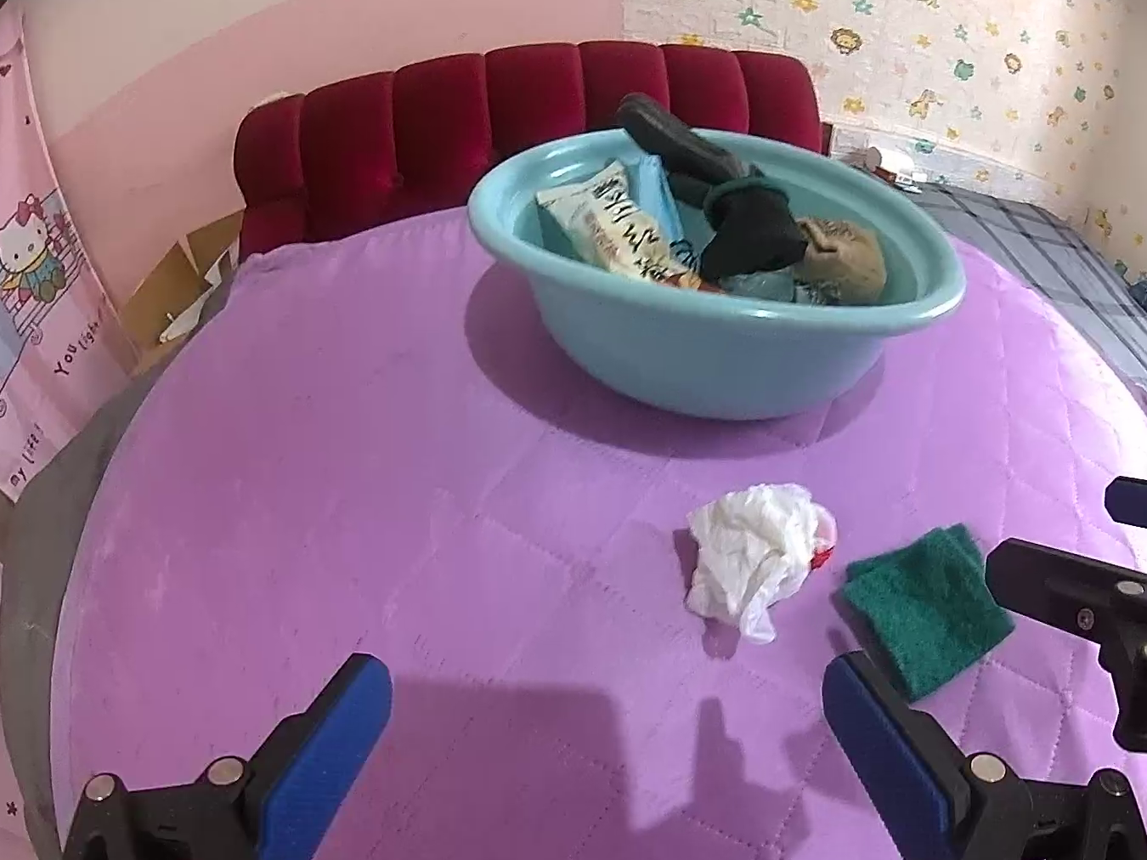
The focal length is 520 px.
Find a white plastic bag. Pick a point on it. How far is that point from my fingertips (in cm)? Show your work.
Where the fingertips would meet: pixel (601, 645), depth ≈ 13.1 cm
White plastic bag: pixel (760, 539), depth ≈ 18.2 cm
Forward = object depth − fingertip depth = 18.2 − 13.1 = 5.1 cm
Right of the fingertips ≈ 5.7 cm
Down from the fingertips ≈ -2.4 cm
Total distance = √(forward² + right² + down²) = √(5.1² + 5.7² + (-2.4)²) = 8.0 cm
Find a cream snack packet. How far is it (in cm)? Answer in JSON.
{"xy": [609, 229], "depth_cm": 25.1}
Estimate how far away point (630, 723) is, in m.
0.18
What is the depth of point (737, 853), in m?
0.15
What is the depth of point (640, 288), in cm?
17.0
